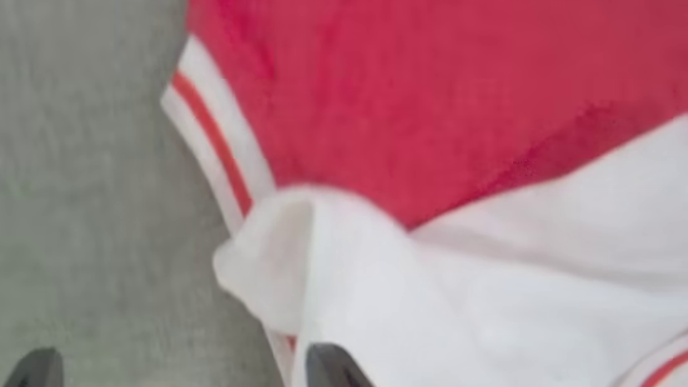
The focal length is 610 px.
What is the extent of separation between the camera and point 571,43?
185mm

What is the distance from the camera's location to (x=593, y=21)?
0.19m

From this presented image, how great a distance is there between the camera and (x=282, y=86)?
0.514 ft

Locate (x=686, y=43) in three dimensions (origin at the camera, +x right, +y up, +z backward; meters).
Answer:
(0.090, 0.040, -0.197)

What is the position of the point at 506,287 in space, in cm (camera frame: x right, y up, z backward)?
(4.2, -2.5, -17.6)

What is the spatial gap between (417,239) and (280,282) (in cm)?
3.9

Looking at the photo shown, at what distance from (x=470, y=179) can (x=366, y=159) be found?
0.094 ft

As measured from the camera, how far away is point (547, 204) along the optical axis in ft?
0.59

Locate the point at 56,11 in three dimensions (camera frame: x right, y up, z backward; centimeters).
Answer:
(-6.7, 4.4, -13.9)

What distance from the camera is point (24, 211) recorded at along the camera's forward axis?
5.54 inches

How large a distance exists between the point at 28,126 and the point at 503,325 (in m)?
0.13

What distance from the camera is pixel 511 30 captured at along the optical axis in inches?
7.04

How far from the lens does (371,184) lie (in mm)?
168

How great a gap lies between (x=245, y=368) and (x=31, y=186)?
0.250ft

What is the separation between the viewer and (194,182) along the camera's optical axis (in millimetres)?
155

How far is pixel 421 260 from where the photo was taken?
16.5cm

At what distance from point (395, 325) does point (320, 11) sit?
0.261 ft

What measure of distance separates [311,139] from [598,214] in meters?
0.08
